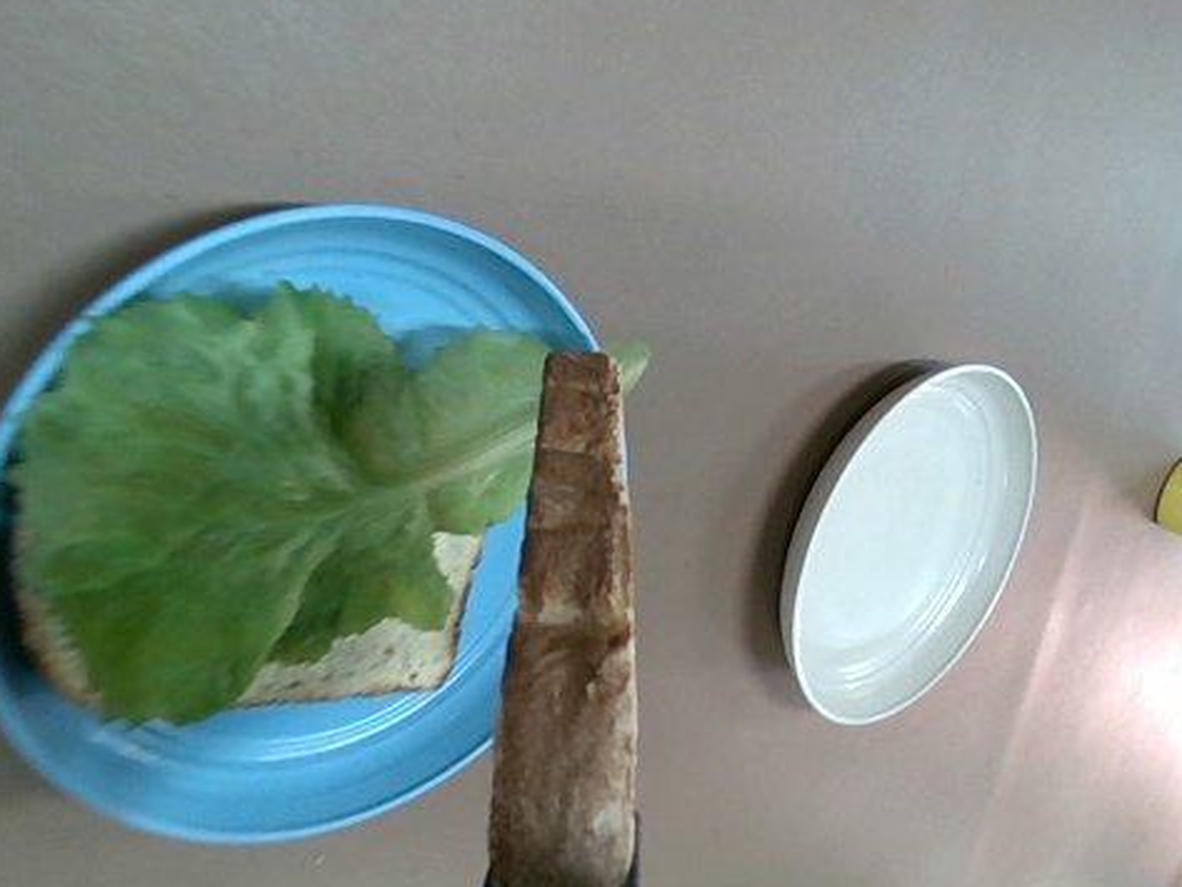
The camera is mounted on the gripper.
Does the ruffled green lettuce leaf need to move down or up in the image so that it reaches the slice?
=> down
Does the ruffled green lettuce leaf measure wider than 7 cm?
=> Yes
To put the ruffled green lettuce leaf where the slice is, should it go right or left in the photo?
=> right
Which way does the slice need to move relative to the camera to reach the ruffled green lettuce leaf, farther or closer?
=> farther
